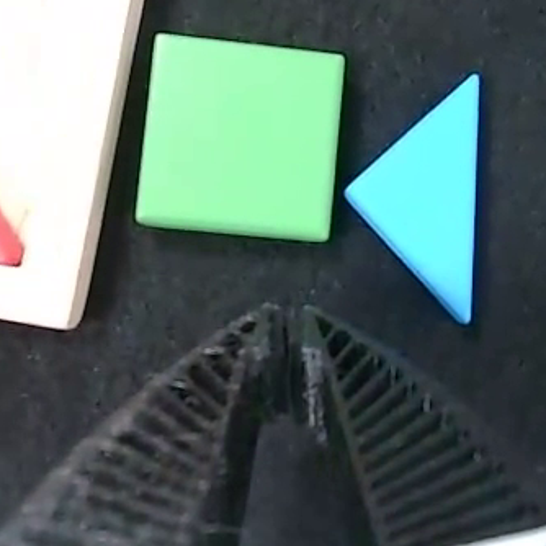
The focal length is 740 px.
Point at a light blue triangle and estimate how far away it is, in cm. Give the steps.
Pixel: (429, 198)
Edge pixels: (345, 195), (476, 198)
Size in pixels = √((476 − 345)² + (198 − 195)²) = 131 px
Real size ≈ 2.6 cm
Distance = focal length × real size / size in pixels = 740 × 2.6 / 131 = 14.7 cm
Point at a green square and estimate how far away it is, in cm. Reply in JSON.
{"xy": [241, 139], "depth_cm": 14.2}
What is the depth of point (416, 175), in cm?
14.6
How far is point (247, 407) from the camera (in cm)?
11.2
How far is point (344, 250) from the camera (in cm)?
15.1
